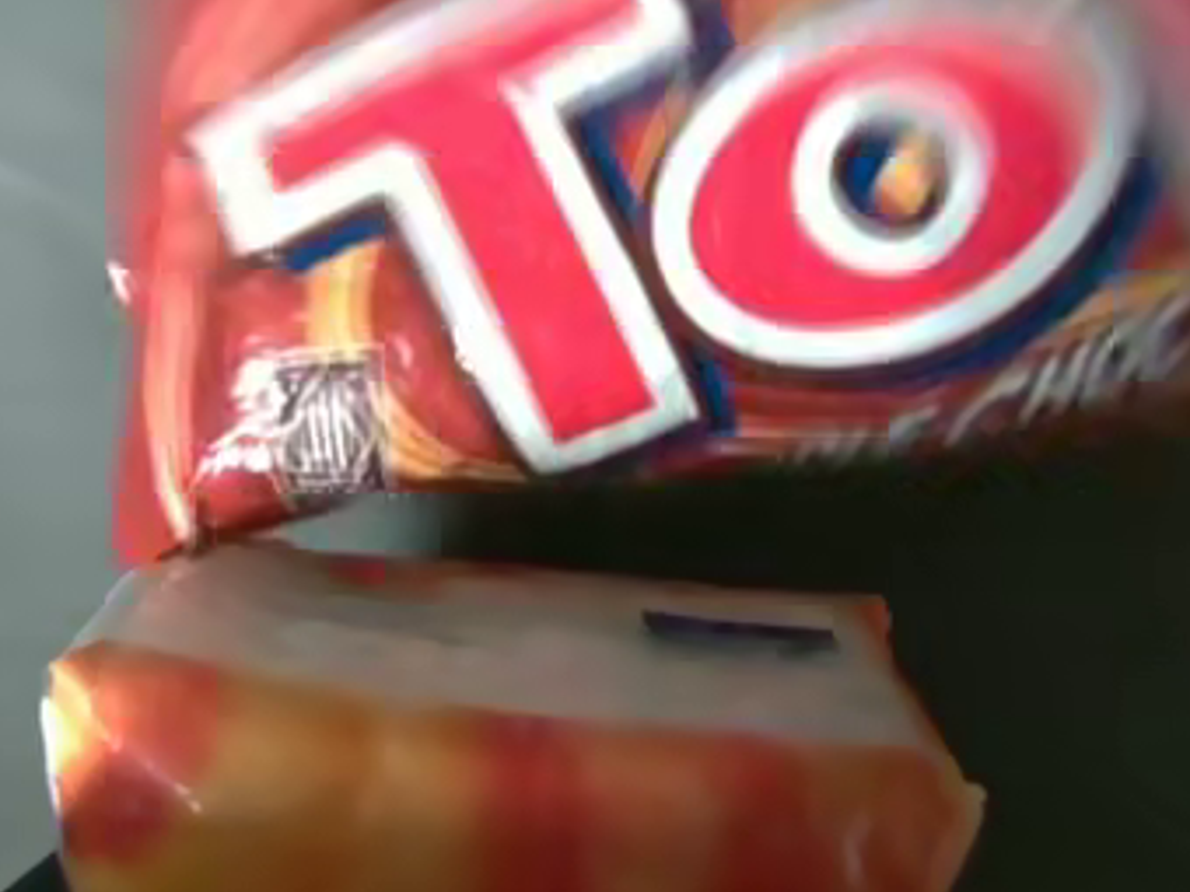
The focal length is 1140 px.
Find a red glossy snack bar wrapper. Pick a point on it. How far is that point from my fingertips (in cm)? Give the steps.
Where the fingertips would meet: at (438, 854), depth ≈ 9.5 cm
Red glossy snack bar wrapper: at (516, 823), depth ≈ 6.0 cm
Forward = object depth - fingertip depth = 6.0 - 9.5 = -3.5 cm
Right of the fingertips ≈ 0.4 cm
Down from the fingertips ≈ -1.4 cm
Straight-line distance = sqrt(forward^2 + right^2 + down^2) = sqrt((-3.5)^2 + 0.4^2 + (-1.4)^2) = 3.8 cm
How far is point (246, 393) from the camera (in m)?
0.088
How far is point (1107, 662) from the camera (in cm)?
11.8
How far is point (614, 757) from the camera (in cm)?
6.0
